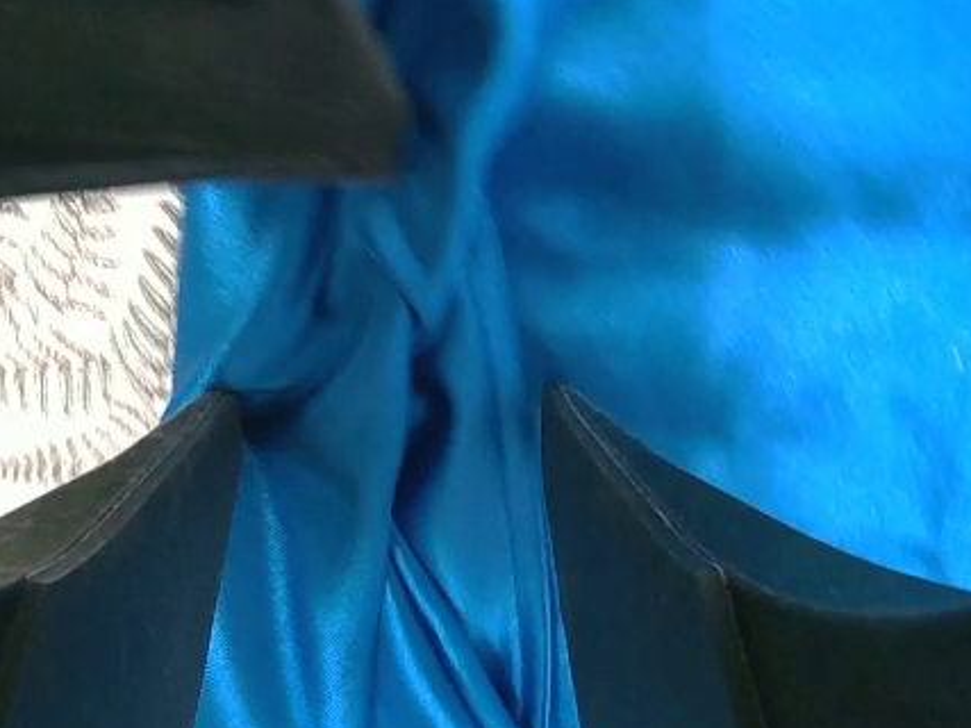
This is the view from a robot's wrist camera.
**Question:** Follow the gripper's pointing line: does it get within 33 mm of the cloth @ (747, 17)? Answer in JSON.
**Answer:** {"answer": false}

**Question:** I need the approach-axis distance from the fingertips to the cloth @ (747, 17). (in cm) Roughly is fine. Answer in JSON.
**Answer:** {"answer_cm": 3}

